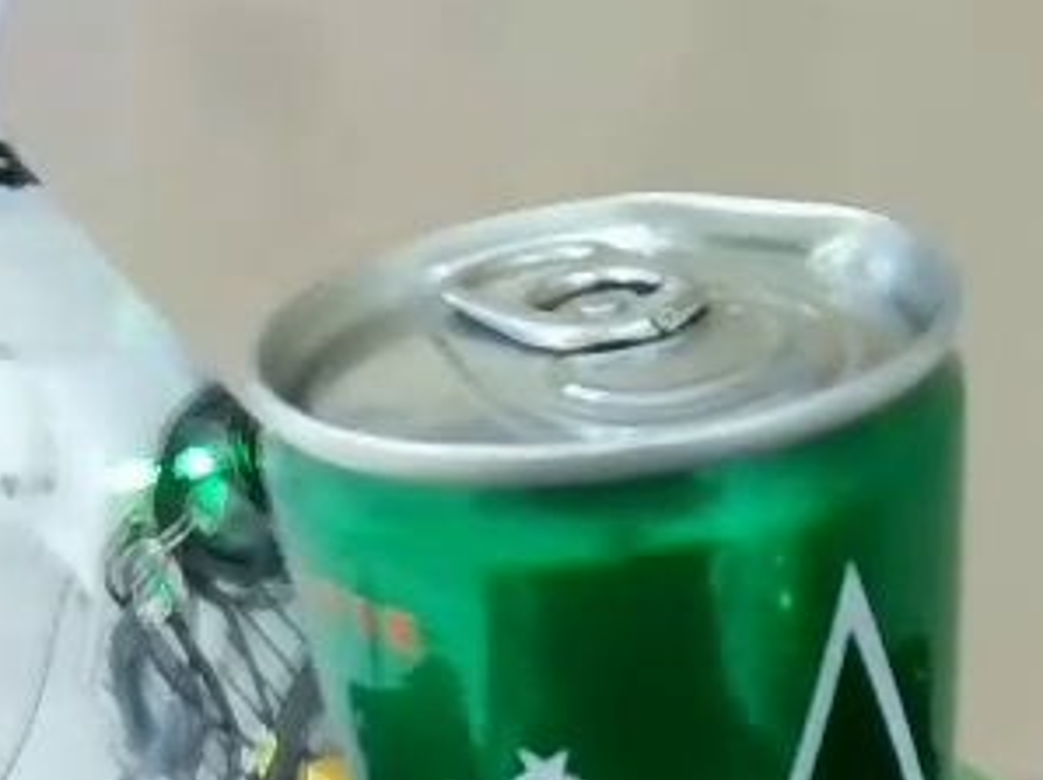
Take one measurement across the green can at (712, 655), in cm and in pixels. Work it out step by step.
Actual size ≈ 5.3 cm
Endpoints: (316, 655), (953, 655)
Size in the image = 953 − 316 = 637 px
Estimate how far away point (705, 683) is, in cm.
8.7
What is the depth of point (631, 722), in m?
0.088
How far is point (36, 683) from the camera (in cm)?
194.8
